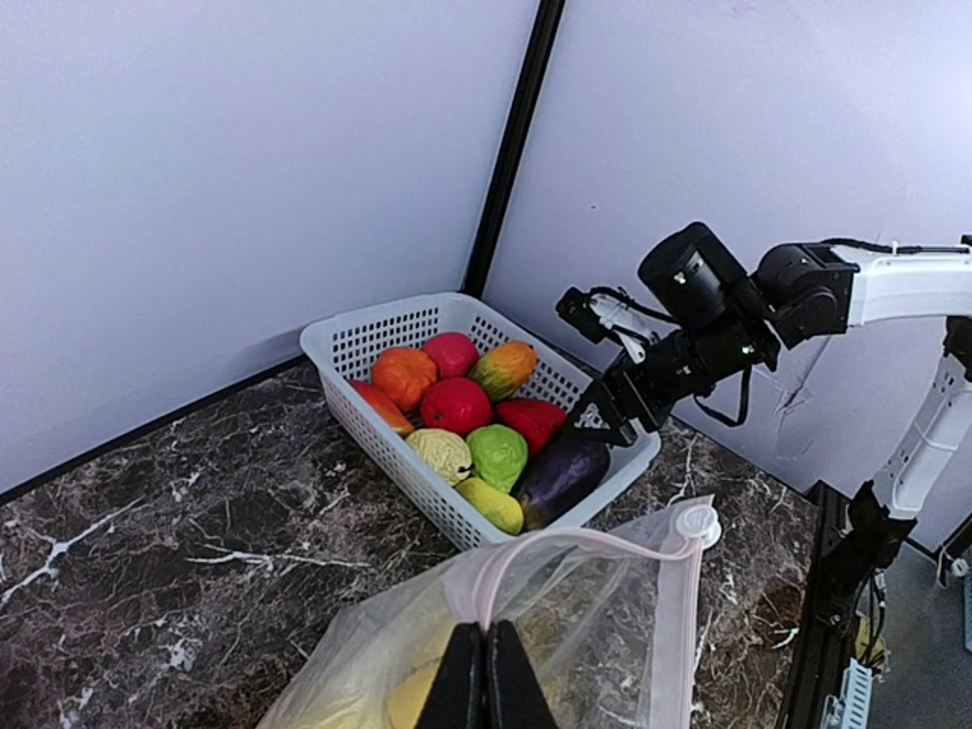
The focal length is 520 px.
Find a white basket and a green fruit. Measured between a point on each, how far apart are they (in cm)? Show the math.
White basket: pixel (345, 342), depth ≈ 59.1 cm
Green fruit: pixel (501, 451), depth ≈ 52.7 cm
Gap in the image plane ≈ 21.1 cm
Depth gap = 59.1 - 52.7 = 6.4 cm
Distance = sqrt(gap in the image plane^2 + depth gap^2) = sqrt(21.1^2 + 6.4^2) = 22.0 cm
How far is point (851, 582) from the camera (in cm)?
50.1
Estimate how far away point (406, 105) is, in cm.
63.1
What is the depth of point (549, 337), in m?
0.957
